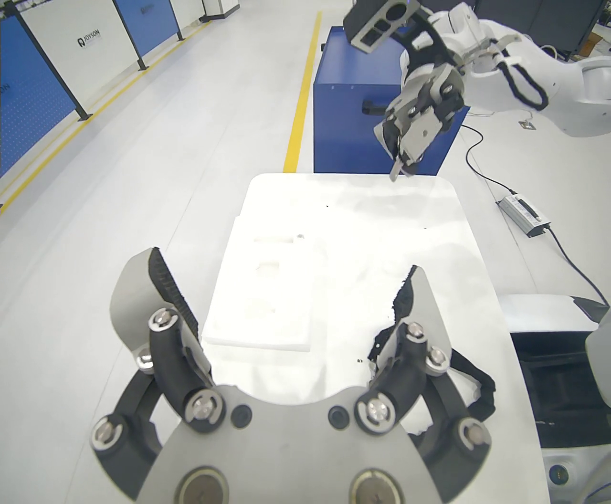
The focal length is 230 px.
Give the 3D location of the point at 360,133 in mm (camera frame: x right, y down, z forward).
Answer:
(199, -357, 658)

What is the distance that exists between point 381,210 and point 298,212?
0.223 meters

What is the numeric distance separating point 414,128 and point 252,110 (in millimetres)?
2421

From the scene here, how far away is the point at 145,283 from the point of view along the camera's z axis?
84mm

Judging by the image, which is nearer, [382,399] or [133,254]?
[382,399]

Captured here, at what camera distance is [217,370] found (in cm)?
41.9

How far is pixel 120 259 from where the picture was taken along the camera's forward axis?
132.8cm

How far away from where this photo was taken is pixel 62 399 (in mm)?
925

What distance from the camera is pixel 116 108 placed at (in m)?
2.548

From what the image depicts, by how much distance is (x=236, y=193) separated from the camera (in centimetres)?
155.7

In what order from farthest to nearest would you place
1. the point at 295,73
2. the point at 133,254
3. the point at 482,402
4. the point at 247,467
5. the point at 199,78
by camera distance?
the point at 199,78 → the point at 295,73 → the point at 133,254 → the point at 482,402 → the point at 247,467

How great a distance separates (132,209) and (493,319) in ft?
6.340

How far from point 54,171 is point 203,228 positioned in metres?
1.826

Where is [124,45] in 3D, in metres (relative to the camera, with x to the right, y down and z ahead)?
(-2.300, -2.885, 2.825)

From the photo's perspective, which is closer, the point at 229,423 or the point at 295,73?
the point at 229,423

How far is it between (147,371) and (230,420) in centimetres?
4.0

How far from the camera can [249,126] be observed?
6.641 ft

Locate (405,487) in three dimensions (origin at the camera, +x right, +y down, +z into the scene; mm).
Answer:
(25, 50, 45)

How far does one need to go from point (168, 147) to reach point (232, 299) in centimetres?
205.6

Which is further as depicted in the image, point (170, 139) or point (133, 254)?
point (170, 139)

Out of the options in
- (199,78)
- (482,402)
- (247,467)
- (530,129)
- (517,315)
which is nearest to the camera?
(247,467)

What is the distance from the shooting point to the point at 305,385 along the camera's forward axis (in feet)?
1.297

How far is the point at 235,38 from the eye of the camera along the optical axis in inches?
142.56
